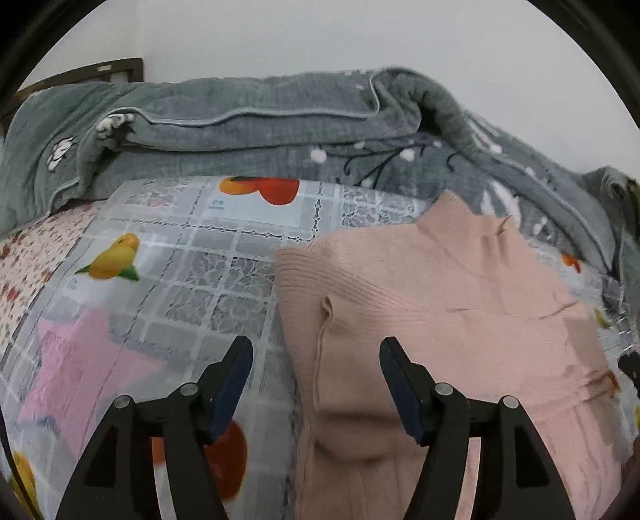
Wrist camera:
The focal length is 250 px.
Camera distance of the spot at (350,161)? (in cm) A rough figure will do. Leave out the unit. 27
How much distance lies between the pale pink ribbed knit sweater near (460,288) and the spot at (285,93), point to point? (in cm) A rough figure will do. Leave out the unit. 33
